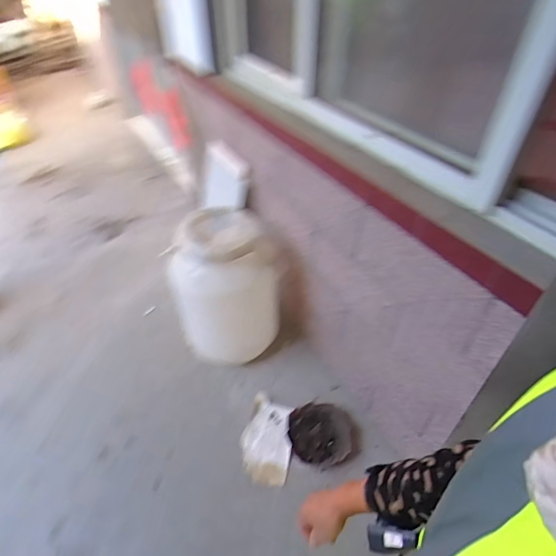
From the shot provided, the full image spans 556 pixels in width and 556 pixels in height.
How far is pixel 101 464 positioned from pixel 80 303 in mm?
708

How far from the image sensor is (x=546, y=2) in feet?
1.70

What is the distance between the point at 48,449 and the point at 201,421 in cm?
59.9

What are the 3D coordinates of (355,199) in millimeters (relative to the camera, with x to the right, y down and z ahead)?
(210, -214, 1025)

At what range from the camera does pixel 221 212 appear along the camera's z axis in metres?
1.35

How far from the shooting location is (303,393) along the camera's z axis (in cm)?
149.2

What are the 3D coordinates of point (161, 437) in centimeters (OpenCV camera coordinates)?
(-44.4, 60.7, 143.4)

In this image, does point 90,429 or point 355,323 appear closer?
point 355,323

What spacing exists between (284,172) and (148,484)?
3.800 feet

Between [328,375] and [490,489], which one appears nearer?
[490,489]

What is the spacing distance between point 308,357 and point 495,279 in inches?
36.84

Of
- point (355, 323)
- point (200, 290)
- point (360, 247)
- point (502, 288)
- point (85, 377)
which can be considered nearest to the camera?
point (502, 288)

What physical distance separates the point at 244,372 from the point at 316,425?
1.262 feet

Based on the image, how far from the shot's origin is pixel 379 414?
1.30 meters

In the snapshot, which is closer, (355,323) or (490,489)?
(490,489)

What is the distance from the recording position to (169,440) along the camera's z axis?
1419mm

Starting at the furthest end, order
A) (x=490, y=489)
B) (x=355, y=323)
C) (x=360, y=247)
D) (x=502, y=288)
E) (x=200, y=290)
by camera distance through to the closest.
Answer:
(x=200, y=290) > (x=355, y=323) > (x=360, y=247) > (x=502, y=288) > (x=490, y=489)

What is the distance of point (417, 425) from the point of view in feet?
3.77

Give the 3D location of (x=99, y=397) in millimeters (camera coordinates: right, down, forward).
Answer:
(-742, 498, 1564)

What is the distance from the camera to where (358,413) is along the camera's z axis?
1424 millimetres

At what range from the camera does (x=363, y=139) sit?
991 mm

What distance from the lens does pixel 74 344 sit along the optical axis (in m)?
1.65

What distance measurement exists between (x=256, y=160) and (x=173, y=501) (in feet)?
3.97
